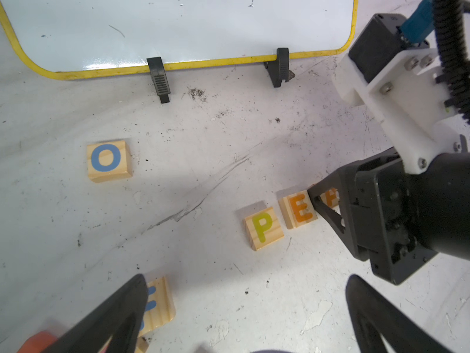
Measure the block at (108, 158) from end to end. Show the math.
Actual size ≈ 3.2 cm
Opposite edges: (106, 142), (111, 180)
Size in pixels = √((111 - 106)² + (180 - 142)²) = 38 px
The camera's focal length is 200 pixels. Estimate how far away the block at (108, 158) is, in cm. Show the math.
Depth = focal length · actual size / size in pixels = 200 · 3.2 / 38 = 16.8 cm
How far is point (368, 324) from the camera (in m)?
0.082
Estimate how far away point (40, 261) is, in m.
0.153
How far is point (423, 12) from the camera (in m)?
0.110
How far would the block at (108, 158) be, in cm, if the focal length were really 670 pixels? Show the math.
Depth = focal length · actual size / size in pixels = 670 · 3.2 / 38 = 56.4 cm
